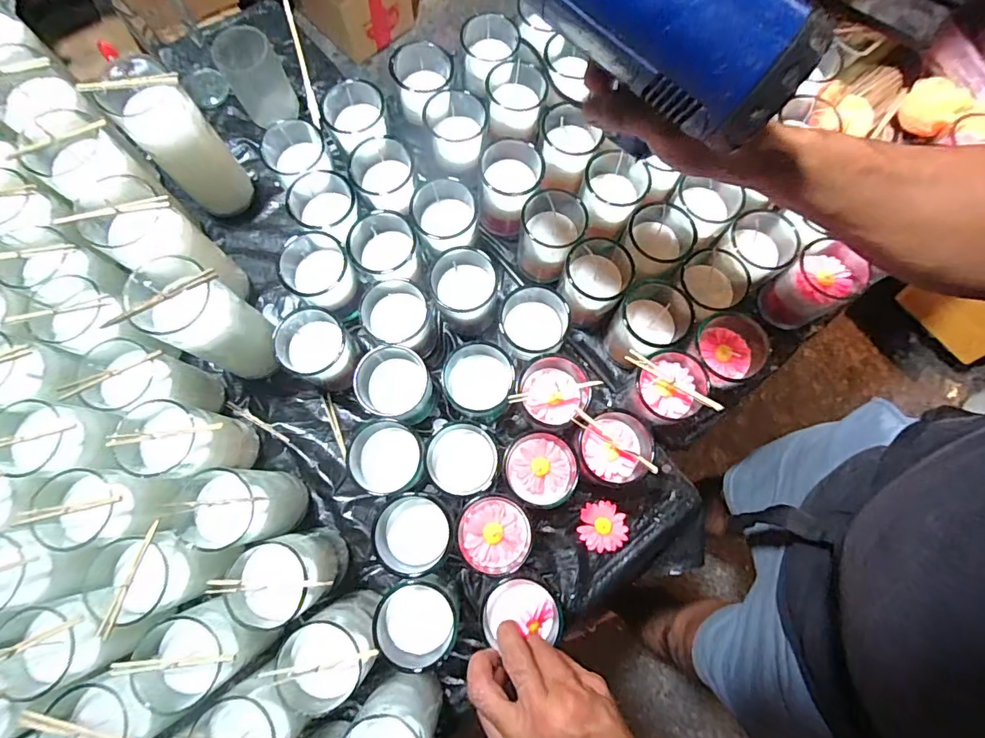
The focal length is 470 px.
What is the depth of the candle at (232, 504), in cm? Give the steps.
Opposite edges: (171, 504), (309, 504)
True size ≈ 13.4 cm
Size in pixels = 309 − 171 = 138 px
Distance = focal length × true size / size in pixels = 470 × 13.4 / 138 = 45.6 cm
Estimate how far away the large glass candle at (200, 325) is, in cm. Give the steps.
Opposite edges: (124, 286), (277, 363)
True size ≈ 17.2 cm
Size in pixels = √((277 − 124)² + (363 − 286)²) = 171 px
Distance = focal length × true size / size in pixels = 470 × 17.2 / 171 = 47.3 cm
